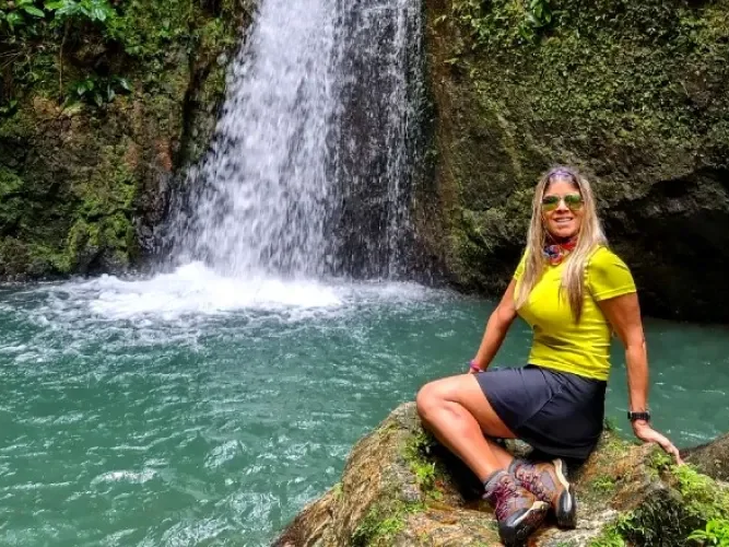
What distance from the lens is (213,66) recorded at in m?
10.4

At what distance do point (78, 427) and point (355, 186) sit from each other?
19.6 ft

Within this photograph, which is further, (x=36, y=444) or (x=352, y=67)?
(x=352, y=67)

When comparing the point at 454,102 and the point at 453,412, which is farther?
the point at 454,102

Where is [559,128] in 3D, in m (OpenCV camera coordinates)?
(2.40, -1.79, 7.57)

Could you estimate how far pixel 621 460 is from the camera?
2.42m

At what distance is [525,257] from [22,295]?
770cm

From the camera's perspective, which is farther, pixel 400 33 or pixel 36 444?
pixel 400 33

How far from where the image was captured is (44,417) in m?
5.03

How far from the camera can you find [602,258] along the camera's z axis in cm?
244

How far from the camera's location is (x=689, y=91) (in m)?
6.77

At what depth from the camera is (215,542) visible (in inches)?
138

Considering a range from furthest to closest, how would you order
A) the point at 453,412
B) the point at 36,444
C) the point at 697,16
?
the point at 697,16 → the point at 36,444 → the point at 453,412

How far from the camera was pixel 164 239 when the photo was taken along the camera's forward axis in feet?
32.9

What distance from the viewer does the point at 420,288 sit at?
29.7 feet

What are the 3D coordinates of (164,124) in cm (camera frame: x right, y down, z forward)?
(-313, -234, 992)

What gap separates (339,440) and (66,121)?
24.5ft

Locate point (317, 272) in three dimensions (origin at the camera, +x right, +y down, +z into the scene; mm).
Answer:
(-730, -8, 9754)

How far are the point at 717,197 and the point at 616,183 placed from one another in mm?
1080

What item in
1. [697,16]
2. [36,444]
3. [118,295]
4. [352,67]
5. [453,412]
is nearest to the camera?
[453,412]

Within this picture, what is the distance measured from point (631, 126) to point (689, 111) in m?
0.62

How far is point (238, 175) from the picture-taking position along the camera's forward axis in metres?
10.2

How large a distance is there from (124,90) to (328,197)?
3.55 metres
